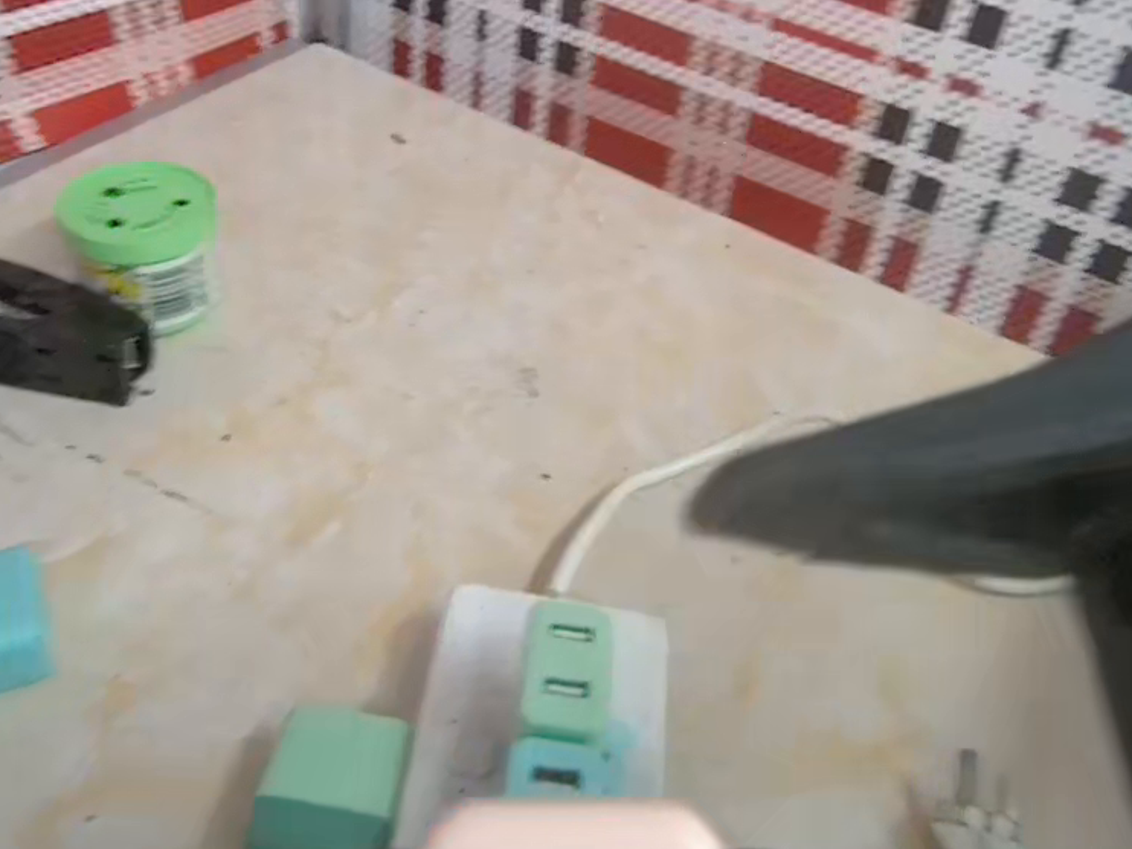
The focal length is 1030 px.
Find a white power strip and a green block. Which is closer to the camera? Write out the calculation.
White power strip: pixel (481, 640), depth ≈ 34.5 cm
Green block: pixel (339, 755), depth ≈ 31.3 cm
Depths: 31.3 < 34.5
Answer: green block
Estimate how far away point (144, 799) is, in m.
0.32
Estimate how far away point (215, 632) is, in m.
0.37
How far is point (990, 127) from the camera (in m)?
0.60
